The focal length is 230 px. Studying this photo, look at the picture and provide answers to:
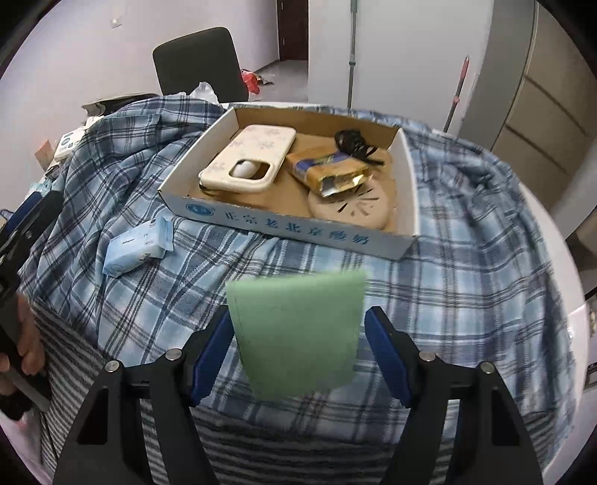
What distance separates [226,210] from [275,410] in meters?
0.164

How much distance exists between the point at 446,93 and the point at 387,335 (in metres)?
1.396

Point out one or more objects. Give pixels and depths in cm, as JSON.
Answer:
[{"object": "green sponge", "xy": [294, 328], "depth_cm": 11.5}, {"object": "cream phone case", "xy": [253, 157], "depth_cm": 22.7}, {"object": "gold packet", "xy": [328, 172], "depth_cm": 19.4}, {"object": "blue plaid shirt", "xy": [466, 261], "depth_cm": 19.5}, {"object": "shallow cardboard box", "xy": [291, 227], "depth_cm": 18.9}]

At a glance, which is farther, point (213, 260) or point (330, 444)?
point (213, 260)

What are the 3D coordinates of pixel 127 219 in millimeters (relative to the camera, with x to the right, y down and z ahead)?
(-206, -36, 221)

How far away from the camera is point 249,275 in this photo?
0.619 ft

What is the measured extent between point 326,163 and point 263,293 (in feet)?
0.499

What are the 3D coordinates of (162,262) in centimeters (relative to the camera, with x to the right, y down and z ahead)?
(-13.1, 1.3, 19.5)

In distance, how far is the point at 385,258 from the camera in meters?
0.198

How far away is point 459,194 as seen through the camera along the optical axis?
0.237 m

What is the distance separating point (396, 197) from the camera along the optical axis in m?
0.235

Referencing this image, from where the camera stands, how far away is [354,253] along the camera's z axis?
0.200 m

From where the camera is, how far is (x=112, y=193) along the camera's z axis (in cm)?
23.2

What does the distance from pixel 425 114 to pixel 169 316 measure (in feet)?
4.757

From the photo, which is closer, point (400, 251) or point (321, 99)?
point (400, 251)

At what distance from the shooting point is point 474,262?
194 mm

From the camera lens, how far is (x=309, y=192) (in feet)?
0.729

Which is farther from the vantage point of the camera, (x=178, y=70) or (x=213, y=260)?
(x=178, y=70)
